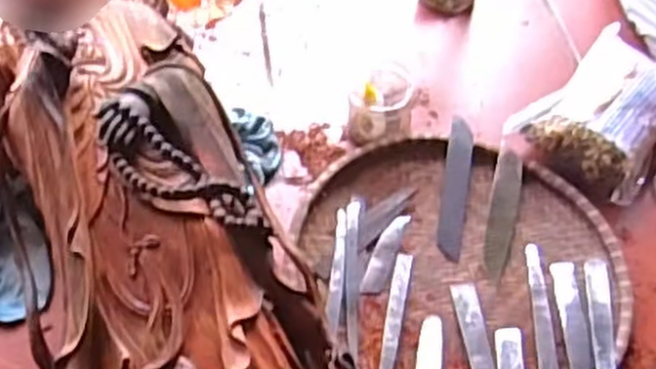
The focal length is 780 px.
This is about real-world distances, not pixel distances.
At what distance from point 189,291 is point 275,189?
0.338m

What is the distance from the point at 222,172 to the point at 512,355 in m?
0.349

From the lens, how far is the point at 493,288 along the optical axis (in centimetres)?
80.2

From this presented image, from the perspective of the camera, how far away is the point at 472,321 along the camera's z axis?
769 millimetres

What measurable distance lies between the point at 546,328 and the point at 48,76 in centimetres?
51.4

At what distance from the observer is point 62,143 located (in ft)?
1.878

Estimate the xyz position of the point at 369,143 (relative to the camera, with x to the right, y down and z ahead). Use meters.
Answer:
(0.046, -0.046, 0.883)

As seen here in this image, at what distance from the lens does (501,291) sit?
2.641 feet

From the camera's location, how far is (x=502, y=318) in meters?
0.786

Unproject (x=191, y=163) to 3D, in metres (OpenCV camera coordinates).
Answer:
(-0.099, -0.015, 0.557)

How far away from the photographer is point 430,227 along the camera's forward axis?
84.5 cm

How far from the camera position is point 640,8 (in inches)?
45.17

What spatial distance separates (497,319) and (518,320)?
0.021 m

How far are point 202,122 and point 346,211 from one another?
28.1 cm

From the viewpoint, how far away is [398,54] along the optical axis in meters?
1.047

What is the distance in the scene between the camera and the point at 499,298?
2.636 ft

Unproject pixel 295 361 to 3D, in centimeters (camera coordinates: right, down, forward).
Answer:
(-2.4, 12.4, 54.6)

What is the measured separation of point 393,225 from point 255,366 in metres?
0.353
